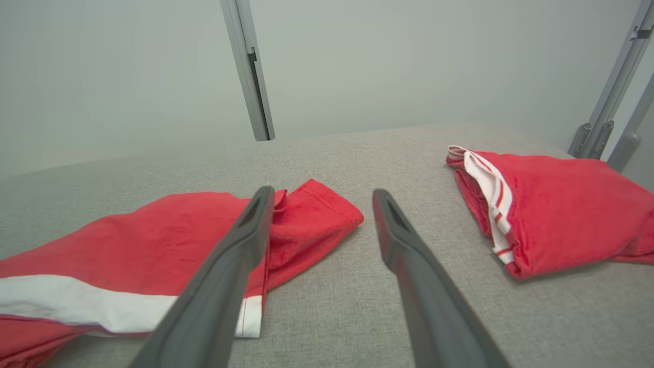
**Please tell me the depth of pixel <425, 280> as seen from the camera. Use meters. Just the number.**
0.068

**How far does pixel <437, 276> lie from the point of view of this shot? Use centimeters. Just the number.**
6.9

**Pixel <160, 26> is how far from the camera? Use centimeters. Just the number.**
62.1

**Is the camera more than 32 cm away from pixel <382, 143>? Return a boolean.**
True

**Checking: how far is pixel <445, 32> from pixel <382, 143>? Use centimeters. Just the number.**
44.7

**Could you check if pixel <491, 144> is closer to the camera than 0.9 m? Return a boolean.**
True

